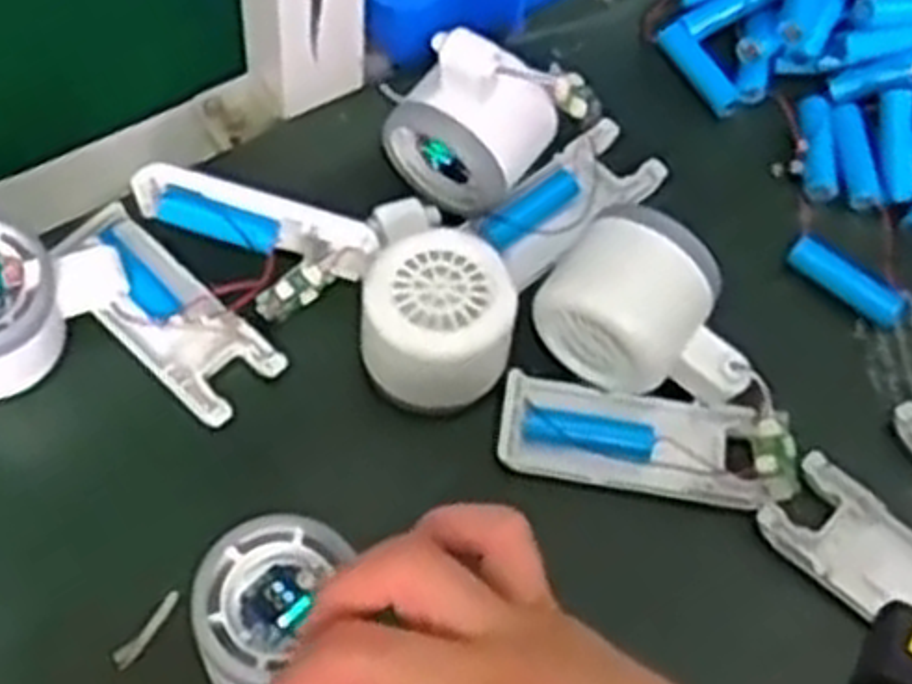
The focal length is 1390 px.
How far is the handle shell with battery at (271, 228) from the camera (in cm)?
56.7
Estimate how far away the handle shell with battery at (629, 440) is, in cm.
52.7
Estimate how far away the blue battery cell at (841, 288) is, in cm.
57.7
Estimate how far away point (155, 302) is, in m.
0.542
